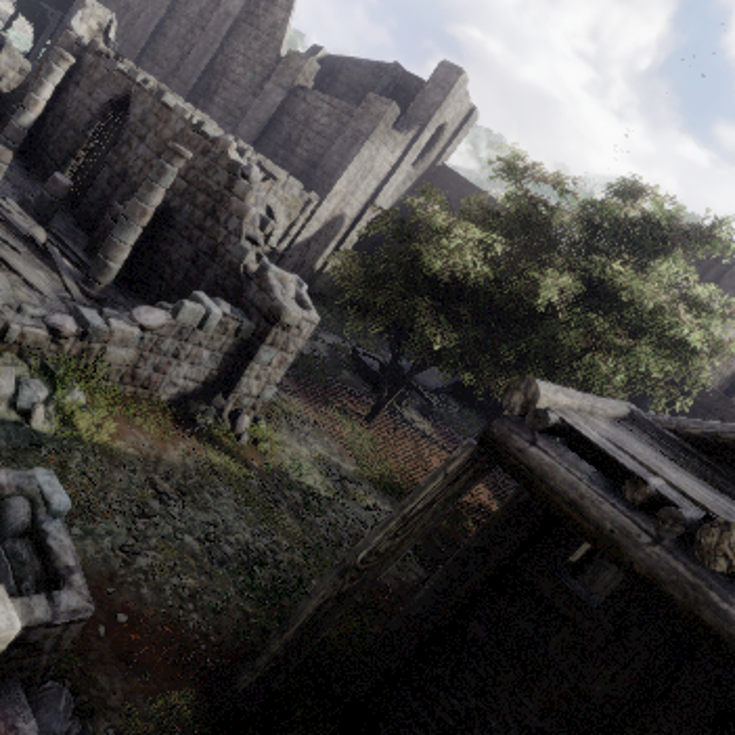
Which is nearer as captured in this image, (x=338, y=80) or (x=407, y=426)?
(x=407, y=426)

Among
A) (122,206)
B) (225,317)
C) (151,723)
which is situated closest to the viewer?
(151,723)

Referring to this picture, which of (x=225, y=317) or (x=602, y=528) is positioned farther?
(x=225, y=317)

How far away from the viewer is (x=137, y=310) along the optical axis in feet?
40.6

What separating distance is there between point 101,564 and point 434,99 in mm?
30690

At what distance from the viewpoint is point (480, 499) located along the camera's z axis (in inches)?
924

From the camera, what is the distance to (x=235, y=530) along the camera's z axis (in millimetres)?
11786

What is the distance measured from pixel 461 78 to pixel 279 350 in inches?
962

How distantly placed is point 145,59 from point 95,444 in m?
30.1

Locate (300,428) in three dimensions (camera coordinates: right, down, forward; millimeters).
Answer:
(-1895, 1571, 18091)

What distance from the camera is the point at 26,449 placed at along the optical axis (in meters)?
9.73

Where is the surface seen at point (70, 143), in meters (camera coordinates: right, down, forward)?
(-9.88, -7.45, 20.50)

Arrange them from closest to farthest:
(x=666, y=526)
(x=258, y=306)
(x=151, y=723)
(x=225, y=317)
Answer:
(x=666, y=526) → (x=151, y=723) → (x=225, y=317) → (x=258, y=306)

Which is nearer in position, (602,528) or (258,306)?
(602,528)

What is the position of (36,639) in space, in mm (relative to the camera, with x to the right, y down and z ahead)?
(-2481, 2021, 4865)

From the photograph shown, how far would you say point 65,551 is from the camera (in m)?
5.32

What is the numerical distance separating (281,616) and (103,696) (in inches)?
143

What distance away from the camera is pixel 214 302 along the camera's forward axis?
45.2 ft

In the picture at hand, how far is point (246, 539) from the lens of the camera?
38.8ft

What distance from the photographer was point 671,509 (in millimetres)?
6423

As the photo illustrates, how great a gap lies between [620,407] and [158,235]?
504 inches

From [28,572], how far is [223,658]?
14.9ft

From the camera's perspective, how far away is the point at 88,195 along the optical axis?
63.1 ft
